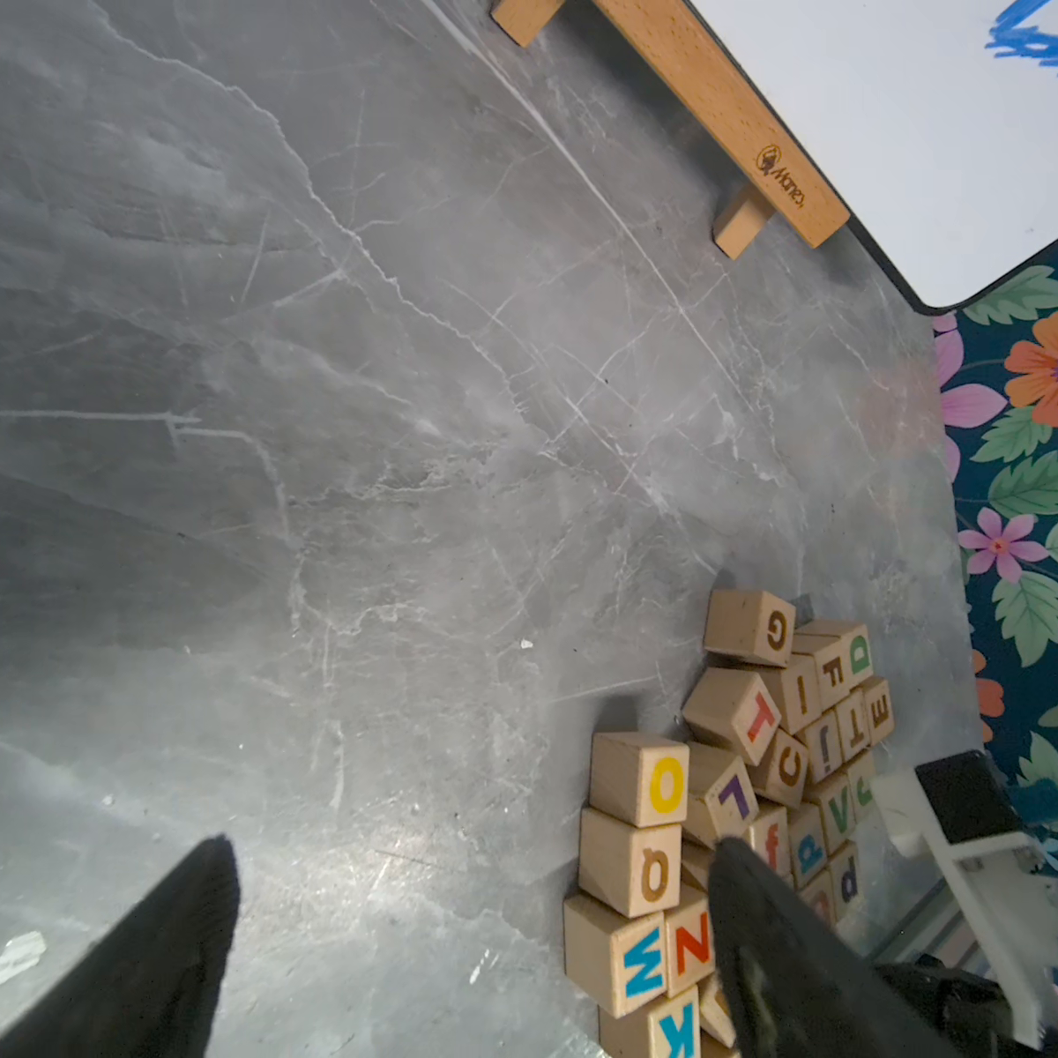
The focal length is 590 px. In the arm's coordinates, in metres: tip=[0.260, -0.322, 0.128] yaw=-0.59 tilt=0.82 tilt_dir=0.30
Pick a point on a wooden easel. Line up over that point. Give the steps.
Wooden easel: at (718, 97)
Going straight down, the gripper lands at: (284, 745)
Error right in the picture ≈ 0.160 m
Error up in the picture ≈ 0.249 m
Picture right, in the arm's axes = (cos(yaw), sin(yaw)) = (cos(-0.59), sin(-0.59)) = (0.831, -0.556)
Picture up, in the arm's axes = (-sin(yaw), cos(yaw)) = (0.556, 0.831)
Move = error right × picture right + error up × picture up = 0.160 × (0.831, -0.556) + 0.249 × (0.556, 0.831) = (0.271, 0.118) m
New position = tip + move = (0.260, -0.322) + (0.271, 0.118) = (0.531, -0.204) m
Distance to move = √(0.271² + 0.118²) = 0.296 m
Lined up to begin with (within 0.02 m)? 0.296 ≥ 0.02, so no
